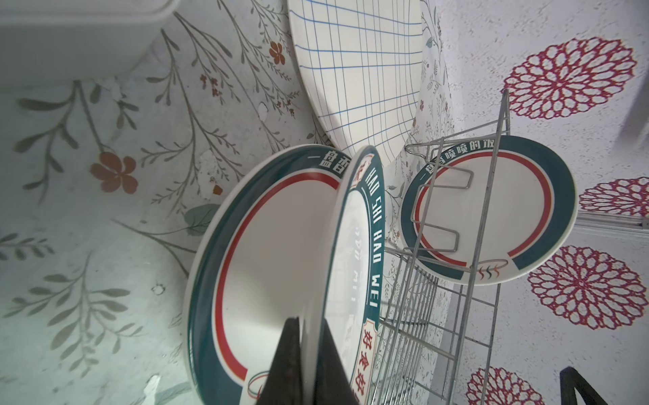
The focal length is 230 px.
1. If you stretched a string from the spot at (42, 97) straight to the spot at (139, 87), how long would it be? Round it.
About 3 centimeters apart.
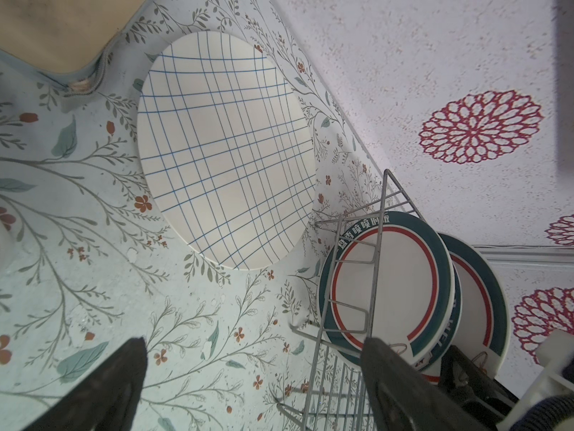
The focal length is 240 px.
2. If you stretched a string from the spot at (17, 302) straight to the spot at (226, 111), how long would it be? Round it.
About 24 centimeters apart.
